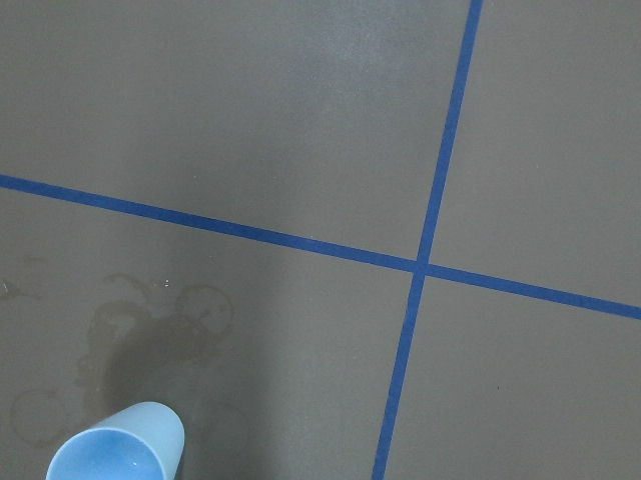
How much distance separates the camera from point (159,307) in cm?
Point (159,307) sits about 37.0 cm away.
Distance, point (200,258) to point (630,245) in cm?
~35.4 cm
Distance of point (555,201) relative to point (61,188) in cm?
That's roughly 40.1 cm.
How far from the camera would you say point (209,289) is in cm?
Depth: 37.1 cm.
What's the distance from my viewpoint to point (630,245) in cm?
38.2 cm.
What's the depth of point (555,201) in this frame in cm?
Approximately 38.1 cm.
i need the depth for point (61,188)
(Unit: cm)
Point (61,188) sits about 36.9 cm away.
